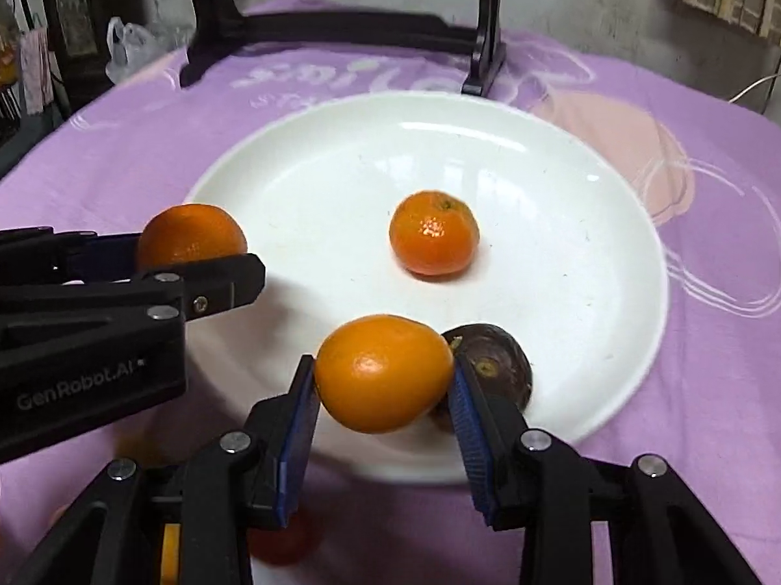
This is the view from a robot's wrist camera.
Operator: The small orange fruit at (383,369) width (centimetres)? Number only.
Robot: 3.6
Operator: Of the white plate and the small orange fruit at (383,369), which lies nearer to the camera?
Robot: small orange fruit
